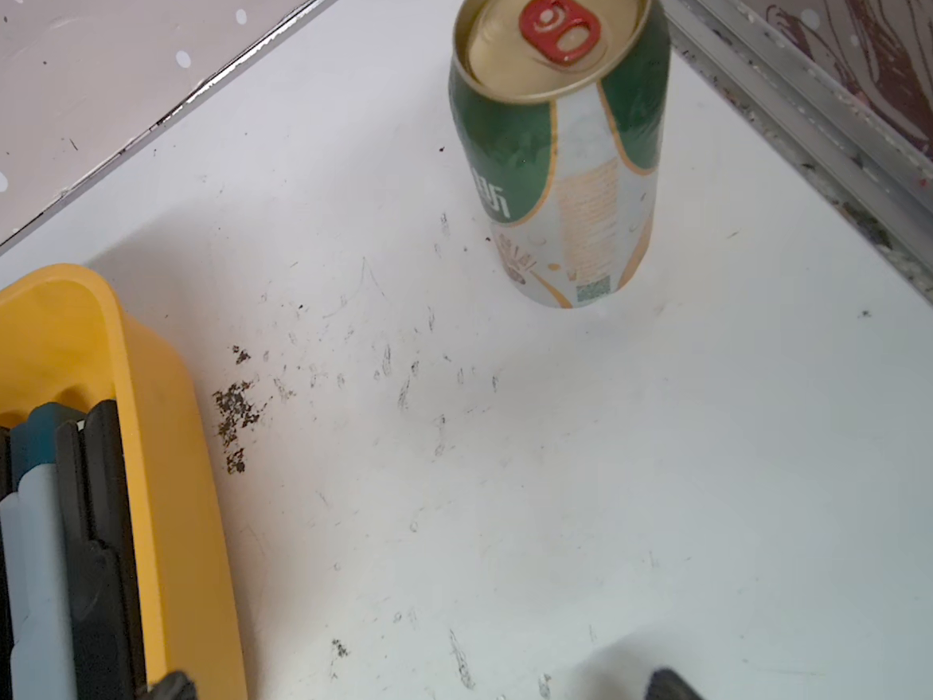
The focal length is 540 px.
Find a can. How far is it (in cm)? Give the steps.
Pixel: (560, 65)
Endpoints: (452, 109), (661, 128)
Size in pixels = sqrt((661 - 452)^2 + (128 - 109)^2) = 210 px
Actual size: about 6.1 cm
Depth = focal length * actual size / size in pixels = 540 * 6.1 / 210 = 15.7 cm
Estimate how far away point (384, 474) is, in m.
0.25
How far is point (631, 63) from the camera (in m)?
0.14
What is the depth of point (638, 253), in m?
0.22
